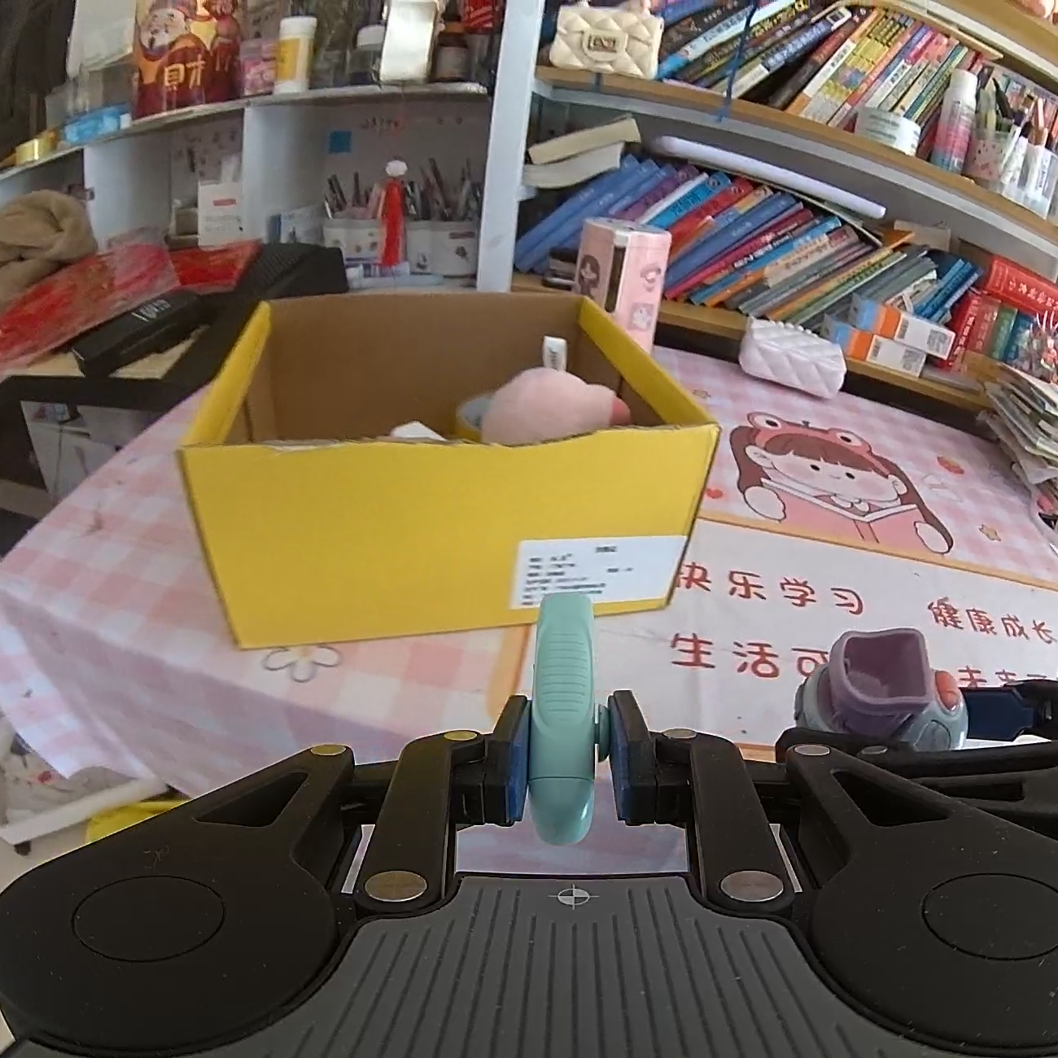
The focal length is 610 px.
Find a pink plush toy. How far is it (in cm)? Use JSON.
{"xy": [550, 403], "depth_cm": 31.1}
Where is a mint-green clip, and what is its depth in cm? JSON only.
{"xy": [565, 716], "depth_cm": 12.9}
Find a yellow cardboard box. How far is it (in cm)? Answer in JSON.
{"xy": [443, 521], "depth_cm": 25.7}
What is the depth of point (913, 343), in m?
0.68
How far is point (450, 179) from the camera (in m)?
0.82
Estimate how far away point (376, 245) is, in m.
0.81
